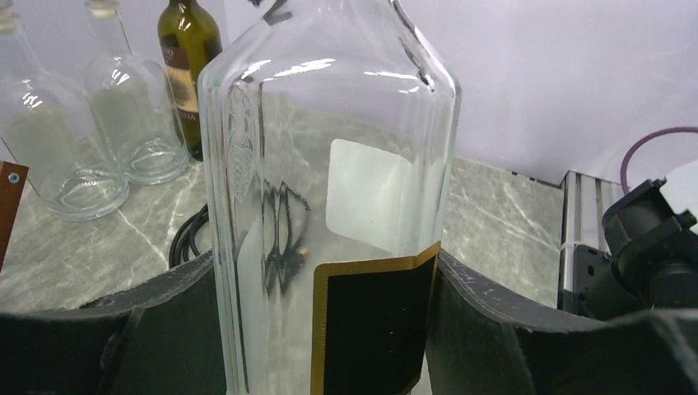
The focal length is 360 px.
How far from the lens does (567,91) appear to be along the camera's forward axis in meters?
0.53

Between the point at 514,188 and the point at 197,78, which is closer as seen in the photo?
the point at 197,78

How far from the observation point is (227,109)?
79 millimetres

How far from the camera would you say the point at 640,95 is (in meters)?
0.49

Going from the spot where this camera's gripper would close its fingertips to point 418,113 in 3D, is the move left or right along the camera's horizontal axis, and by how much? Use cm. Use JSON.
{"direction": "right", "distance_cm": 2.2}

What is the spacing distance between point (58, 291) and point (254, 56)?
0.41m

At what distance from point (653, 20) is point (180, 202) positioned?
0.65 metres

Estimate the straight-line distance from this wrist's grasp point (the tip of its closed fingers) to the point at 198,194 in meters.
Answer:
0.39

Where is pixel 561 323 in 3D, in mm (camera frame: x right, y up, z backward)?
(37, -21, -60)

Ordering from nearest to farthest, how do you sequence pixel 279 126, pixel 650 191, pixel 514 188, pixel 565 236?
pixel 279 126
pixel 650 191
pixel 565 236
pixel 514 188

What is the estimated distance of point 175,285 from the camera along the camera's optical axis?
87 mm

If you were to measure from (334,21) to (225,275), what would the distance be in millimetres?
72

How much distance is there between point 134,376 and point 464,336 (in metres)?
0.07

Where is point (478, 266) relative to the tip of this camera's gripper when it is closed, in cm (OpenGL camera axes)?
(16.2, -6.2, -27.4)

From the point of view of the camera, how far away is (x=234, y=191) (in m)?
0.09

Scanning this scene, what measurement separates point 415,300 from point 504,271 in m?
0.37

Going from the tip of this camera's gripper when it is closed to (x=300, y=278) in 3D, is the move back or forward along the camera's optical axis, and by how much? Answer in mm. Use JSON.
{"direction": "back", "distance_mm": 57}

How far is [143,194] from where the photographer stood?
47.9 centimetres

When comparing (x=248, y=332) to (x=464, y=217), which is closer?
(x=248, y=332)

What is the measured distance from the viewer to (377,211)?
86 mm

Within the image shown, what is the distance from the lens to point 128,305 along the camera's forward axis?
72 mm

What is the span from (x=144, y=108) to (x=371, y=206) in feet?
1.57

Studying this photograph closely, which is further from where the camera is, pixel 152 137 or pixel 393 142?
pixel 152 137

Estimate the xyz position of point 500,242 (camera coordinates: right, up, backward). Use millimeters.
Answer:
(196, -55, -456)

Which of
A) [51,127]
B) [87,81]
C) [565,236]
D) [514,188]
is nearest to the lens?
[51,127]

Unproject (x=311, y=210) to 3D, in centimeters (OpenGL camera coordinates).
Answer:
(-0.9, -0.3, -8.6)

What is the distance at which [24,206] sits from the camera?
44.6 cm
